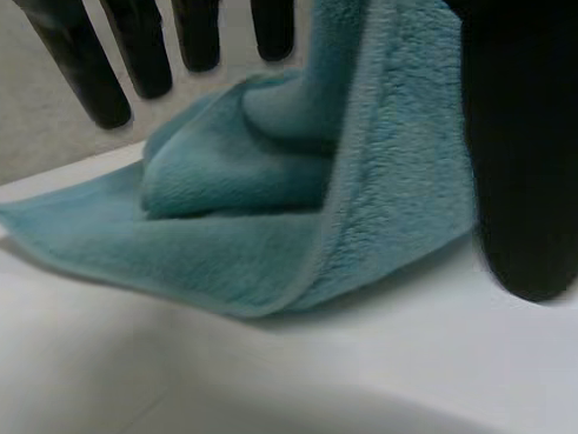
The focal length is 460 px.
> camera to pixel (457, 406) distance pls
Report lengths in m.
It's 0.140 m away.
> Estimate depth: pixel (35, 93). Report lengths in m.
Roughly 0.629 m.
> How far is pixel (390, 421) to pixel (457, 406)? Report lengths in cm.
approx 2.1 cm
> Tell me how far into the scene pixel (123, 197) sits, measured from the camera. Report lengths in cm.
I'd estimate 35.1 cm.
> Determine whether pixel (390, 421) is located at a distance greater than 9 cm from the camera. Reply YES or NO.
YES.
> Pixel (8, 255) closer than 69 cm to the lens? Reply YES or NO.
YES.
